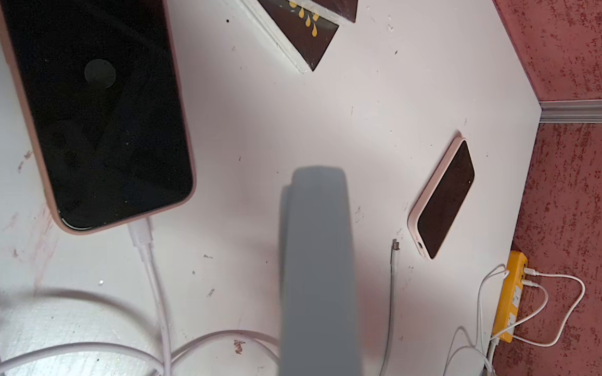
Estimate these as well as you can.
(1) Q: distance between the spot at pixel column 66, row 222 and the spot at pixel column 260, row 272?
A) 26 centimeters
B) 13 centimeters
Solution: B)
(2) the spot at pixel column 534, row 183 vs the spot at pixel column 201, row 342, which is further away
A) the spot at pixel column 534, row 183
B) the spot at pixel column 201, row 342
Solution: A)
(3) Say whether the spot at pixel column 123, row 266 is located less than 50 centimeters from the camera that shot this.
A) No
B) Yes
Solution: B)
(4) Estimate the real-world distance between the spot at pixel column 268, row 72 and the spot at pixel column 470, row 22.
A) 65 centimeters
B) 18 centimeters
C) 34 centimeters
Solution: C)
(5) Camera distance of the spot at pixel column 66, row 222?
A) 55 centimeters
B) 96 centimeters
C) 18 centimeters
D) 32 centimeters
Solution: C)
